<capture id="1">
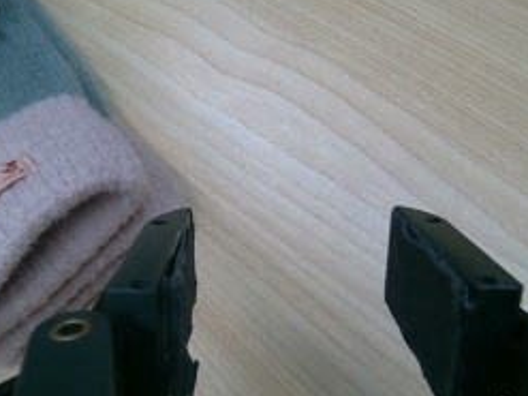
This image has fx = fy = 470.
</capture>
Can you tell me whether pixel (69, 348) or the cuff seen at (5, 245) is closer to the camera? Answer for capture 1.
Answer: pixel (69, 348)
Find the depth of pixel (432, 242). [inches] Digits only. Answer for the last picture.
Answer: 3.4
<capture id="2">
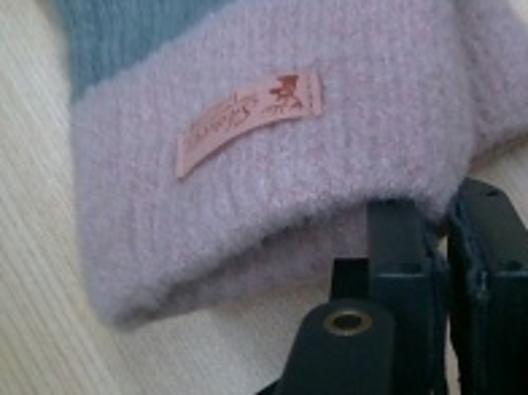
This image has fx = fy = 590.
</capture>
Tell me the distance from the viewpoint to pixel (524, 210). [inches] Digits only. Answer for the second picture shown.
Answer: 5.2
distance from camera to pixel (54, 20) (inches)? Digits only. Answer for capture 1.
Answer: 8.2
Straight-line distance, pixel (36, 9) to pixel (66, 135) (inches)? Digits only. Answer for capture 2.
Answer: 1.5
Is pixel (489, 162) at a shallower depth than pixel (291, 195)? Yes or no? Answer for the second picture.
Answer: No.
